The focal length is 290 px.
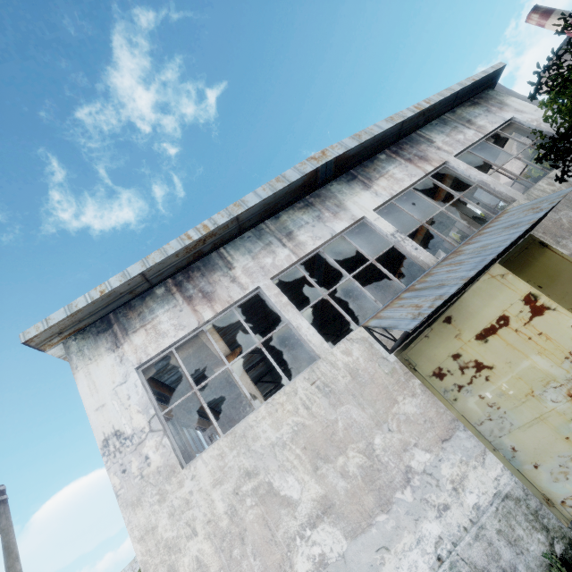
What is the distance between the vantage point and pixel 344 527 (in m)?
5.25

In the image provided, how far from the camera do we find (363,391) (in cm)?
643

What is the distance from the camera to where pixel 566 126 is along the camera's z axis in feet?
35.0

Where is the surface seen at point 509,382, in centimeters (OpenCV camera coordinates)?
(421, 183, 538)

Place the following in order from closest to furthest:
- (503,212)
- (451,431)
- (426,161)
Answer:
(451,431), (503,212), (426,161)

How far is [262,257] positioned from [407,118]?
25.3 feet

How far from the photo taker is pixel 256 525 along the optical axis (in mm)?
5344

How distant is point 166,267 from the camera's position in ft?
26.6

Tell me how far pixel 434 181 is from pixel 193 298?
353 inches

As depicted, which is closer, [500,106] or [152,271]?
[152,271]

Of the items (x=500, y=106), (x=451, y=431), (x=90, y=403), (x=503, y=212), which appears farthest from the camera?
(x=500, y=106)

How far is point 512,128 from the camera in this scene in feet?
40.7

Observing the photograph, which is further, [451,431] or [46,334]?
[46,334]

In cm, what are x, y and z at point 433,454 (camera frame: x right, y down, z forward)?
(296, 339, 575)

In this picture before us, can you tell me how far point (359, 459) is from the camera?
5777 mm

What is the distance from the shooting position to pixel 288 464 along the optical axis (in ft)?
19.1

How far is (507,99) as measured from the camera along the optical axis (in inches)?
471

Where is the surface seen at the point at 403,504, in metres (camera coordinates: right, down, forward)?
(2.21, 4.11, 5.38)

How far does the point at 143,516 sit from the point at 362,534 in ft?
13.6

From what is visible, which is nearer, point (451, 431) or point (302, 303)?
point (451, 431)

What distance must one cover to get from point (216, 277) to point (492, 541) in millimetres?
8049

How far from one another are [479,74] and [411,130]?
3.98 m

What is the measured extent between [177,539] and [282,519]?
1.99m
